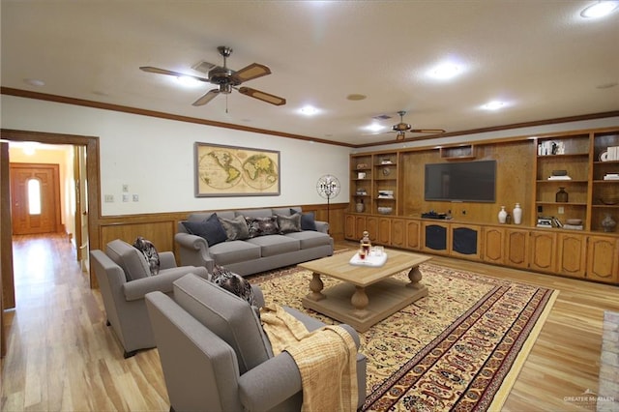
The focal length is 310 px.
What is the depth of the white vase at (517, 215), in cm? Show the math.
Edges: (517, 202), (517, 224)
True size ≈ 37.2 cm
Size in the image = 224 - 202 = 22 px
Depth = focal length · true size / size in the image = 310 · 37.2 / 22 = 524.2 cm
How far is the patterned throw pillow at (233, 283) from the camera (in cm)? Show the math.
Edges: (210, 274), (255, 301)
True size ≈ 31.1 cm
Size in the image = √((255 - 210)² + (301 - 274)²) = 52 px
Depth = focal length · true size / size in the image = 310 · 31.1 / 52 = 185.4 cm
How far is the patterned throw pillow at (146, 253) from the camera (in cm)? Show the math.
Edges: (137, 237), (159, 272)
True size ≈ 38.8 cm
Size in the image = √((159 - 137)² + (272 - 237)²) = 41 px
Depth = focal length · true size / size in the image = 310 · 38.8 / 41 = 293.4 cm
